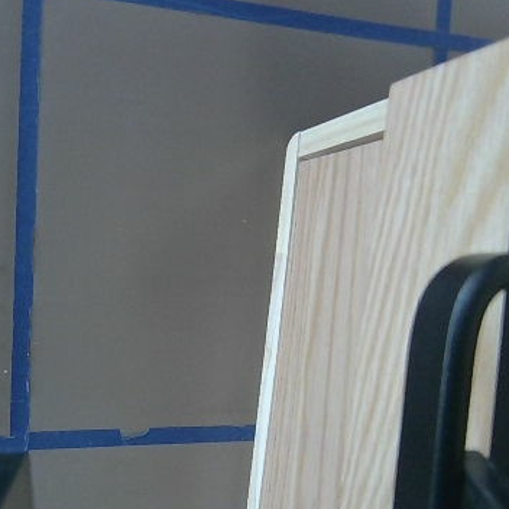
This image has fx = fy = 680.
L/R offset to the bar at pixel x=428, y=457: 1.5 inches right.
